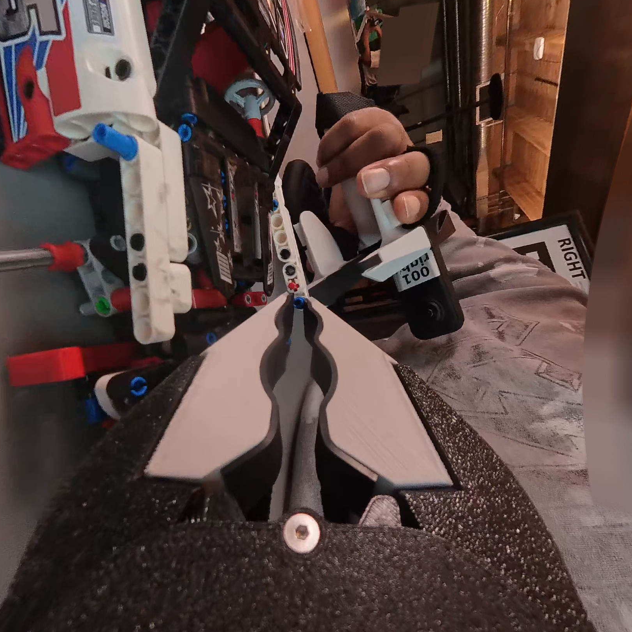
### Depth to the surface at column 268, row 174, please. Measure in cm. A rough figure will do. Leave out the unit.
15

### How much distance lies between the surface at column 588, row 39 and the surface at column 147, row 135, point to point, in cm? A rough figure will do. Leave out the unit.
439

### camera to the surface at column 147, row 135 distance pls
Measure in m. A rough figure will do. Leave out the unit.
0.09

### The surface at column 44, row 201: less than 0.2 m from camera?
Yes

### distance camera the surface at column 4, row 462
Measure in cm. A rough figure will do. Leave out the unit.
8

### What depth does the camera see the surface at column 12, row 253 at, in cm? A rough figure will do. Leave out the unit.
8

